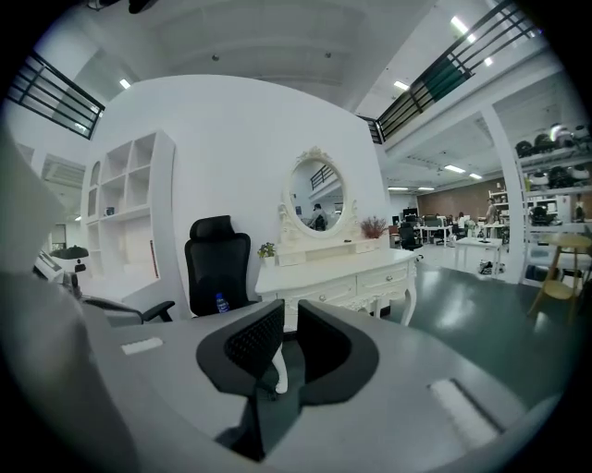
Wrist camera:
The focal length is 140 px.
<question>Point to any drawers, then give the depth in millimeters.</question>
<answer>(x=324, y=297), 609 mm</answer>
